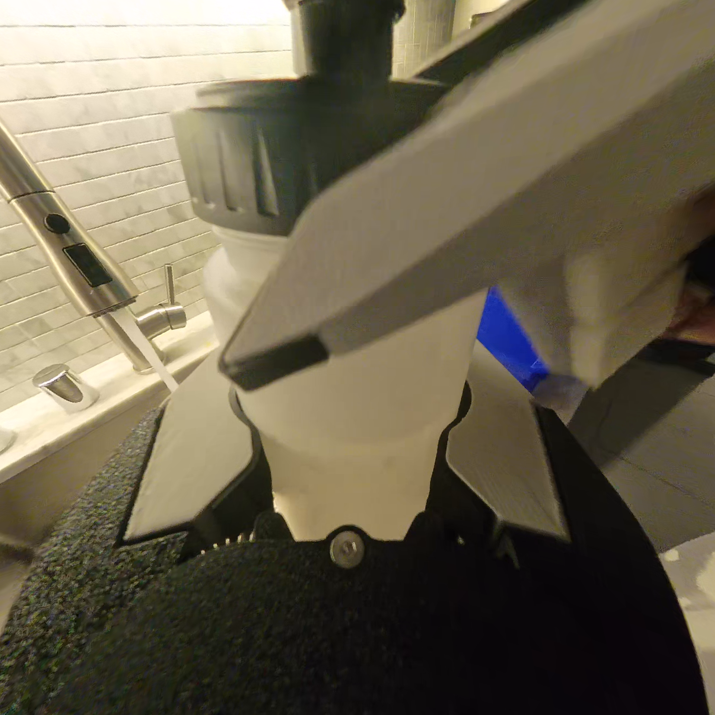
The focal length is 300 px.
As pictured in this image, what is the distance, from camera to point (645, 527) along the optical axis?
3.413ft

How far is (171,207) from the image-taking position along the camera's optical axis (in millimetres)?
490

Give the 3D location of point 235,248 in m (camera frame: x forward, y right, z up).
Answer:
(0.055, -0.022, 0.020)

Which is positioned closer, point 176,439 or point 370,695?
point 370,695

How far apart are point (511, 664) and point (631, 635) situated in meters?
0.02

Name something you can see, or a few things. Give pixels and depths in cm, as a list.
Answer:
- white bottle [359, 406]: 6.4 cm

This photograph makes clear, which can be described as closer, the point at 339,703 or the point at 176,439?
the point at 339,703

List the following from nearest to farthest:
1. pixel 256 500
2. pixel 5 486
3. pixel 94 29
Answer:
pixel 256 500 < pixel 94 29 < pixel 5 486

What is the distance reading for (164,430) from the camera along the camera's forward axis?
7.9 centimetres

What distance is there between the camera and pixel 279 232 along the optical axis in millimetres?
48

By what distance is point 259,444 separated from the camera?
7.6 cm

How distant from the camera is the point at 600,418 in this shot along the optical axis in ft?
4.45

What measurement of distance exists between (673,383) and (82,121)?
222.5 cm

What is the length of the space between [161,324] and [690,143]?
566mm

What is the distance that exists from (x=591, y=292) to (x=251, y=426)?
7.9cm

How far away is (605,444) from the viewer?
1268 millimetres

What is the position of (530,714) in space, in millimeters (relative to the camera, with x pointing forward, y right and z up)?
(37, 21, -44)

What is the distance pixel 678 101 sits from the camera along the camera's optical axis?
0.03 meters
